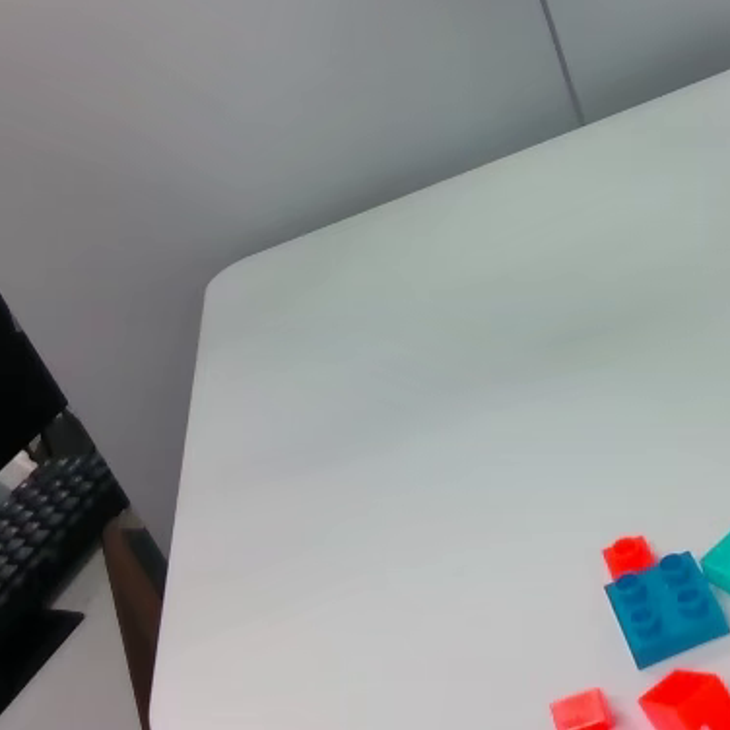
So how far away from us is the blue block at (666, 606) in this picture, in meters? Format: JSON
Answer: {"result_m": 0.377}
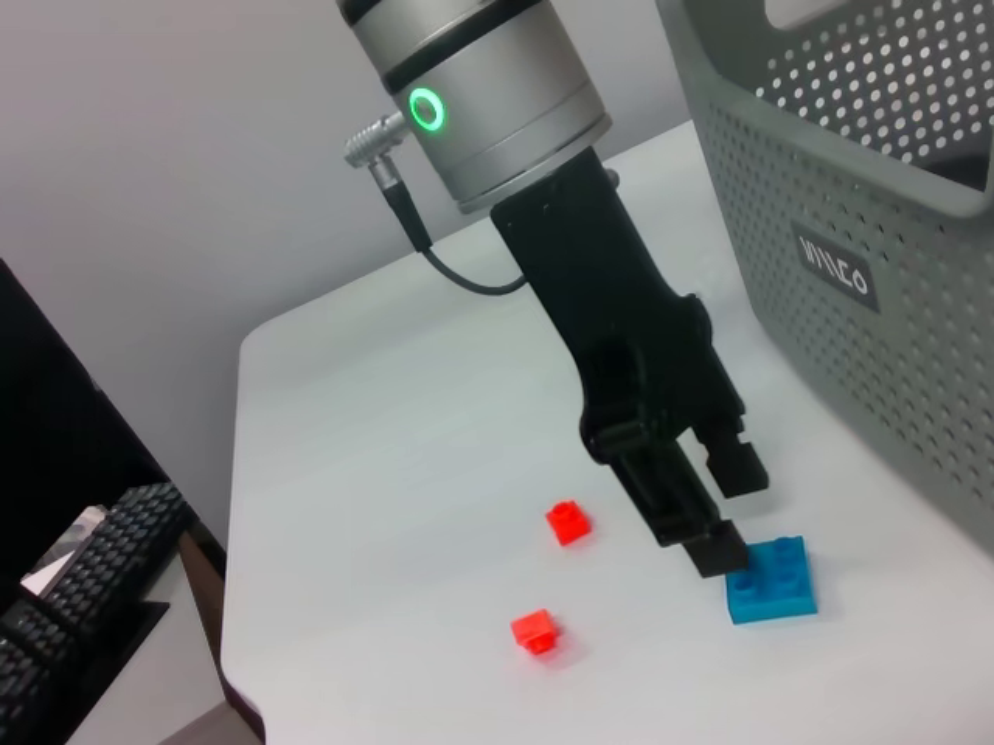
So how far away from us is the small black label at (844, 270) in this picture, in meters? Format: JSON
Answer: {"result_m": 0.339}
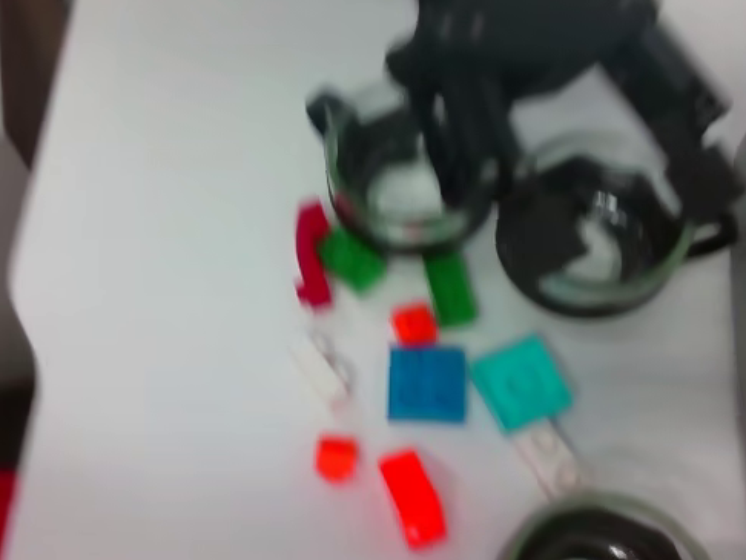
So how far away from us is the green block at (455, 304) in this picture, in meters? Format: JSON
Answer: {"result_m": 0.395}
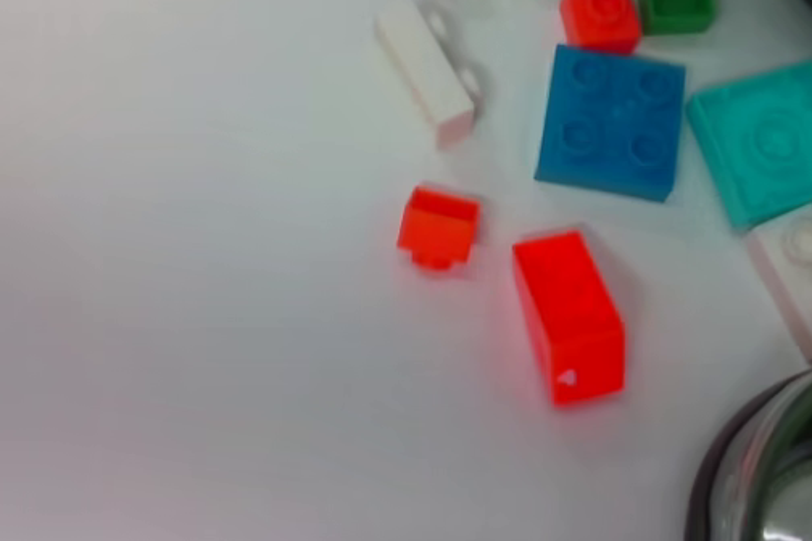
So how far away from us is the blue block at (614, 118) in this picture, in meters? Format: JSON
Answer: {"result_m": 0.223}
